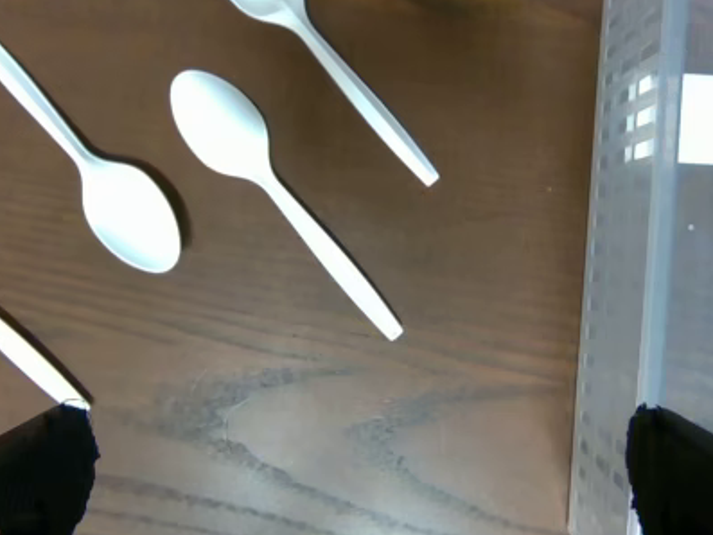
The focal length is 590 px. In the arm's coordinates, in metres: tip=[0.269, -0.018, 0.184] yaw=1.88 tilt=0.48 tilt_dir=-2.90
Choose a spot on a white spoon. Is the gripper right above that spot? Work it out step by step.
White spoon: pixel (220, 122)
Spot straight below the gripper: (339, 310)
Gap right in the image ~ -0.060 m
Gap up in the image ~ 0.093 m
Image right, in the arm's axes = (cos(yaw), sin(yaw)) = (cos(1.88), sin(1.88)) = (-0.304, 0.953)
Image up, in the arm's axes = (-sin(yaw), cos(yaw)) = (-0.953, -0.304)
Move = gap right * image right + gap up * image up = -0.060 * (-0.304, 0.953) + 0.093 * (-0.953, -0.304) = (-0.070, -0.085) m
Target = tip + move = (0.269, -0.018) + (-0.070, -0.085) = (0.199, -0.103) m
Distance to move = sqrt((-0.070)**2 + (-0.085)**2) = 0.110 m
Lined up (within 0.02 m)? 0.110 >= 0.02, so no
